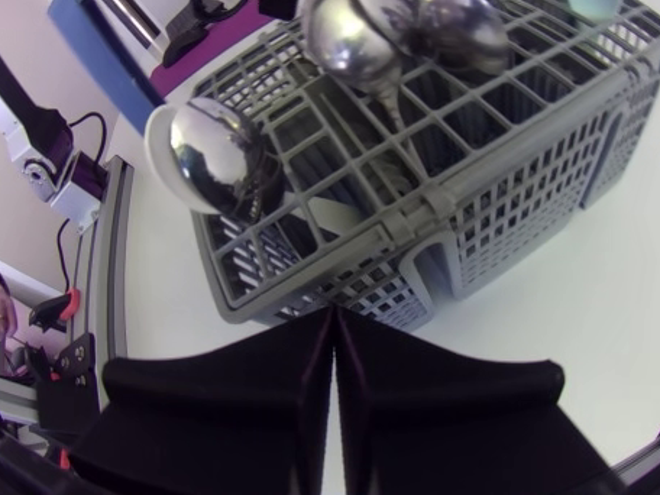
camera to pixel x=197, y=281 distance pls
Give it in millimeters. Approx. 267 millimeters
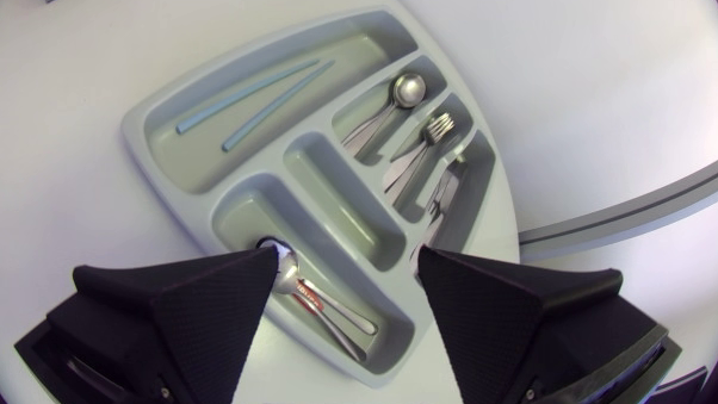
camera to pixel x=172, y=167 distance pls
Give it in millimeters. Approx. 164 millimeters
